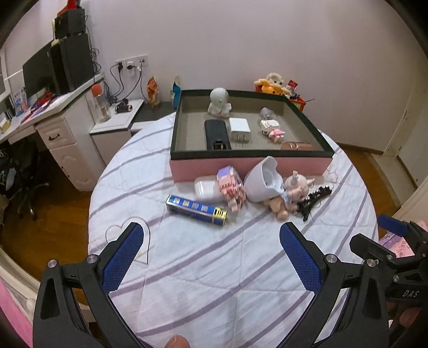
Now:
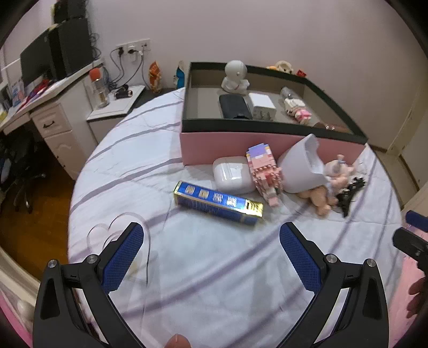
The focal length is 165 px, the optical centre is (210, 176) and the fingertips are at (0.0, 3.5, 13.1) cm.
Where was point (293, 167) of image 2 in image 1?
[253, 183]
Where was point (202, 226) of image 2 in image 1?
[185, 225]
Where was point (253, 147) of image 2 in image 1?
[221, 170]
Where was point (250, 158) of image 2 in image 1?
[218, 178]
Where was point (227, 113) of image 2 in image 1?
[209, 139]
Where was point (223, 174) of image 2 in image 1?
[201, 189]
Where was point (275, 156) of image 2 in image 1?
[241, 174]
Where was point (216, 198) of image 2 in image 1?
[194, 206]
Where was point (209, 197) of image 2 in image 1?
[189, 206]
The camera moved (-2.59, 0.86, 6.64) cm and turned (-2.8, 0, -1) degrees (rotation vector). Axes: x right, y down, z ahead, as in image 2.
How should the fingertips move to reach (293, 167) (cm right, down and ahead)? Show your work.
Same point in image 1: (253, 183)
Lens distortion: too large to triangulate
Depth by eye: about 15.2 cm
Right of the camera: about 8.5 cm
Down from the camera: about -0.8 cm
Offset = (right, down, depth) - fingertips = (8.5, -0.8, 15.2) - (0.0, 3.5, 13.1) = (8.5, -4.3, 2.1) cm
Between the fingers? no
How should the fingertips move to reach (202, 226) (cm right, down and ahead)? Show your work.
Same point in image 1: (185, 225)
Lens distortion: too large to triangulate
Depth by eye: about 14.1 cm
Right of the camera = (x - centre x) * depth / focal length = (202 - 210) * 14.1 / 165 = -0.7 cm
Down from the camera = (y - centre y) * depth / focal length = (226 - 176) * 14.1 / 165 = 4.3 cm
Offset = (right, down, depth) - fingertips = (-0.7, 4.3, 14.1) - (0.0, 3.5, 13.1) = (-0.7, 0.8, 1.0) cm
Between the fingers? maybe
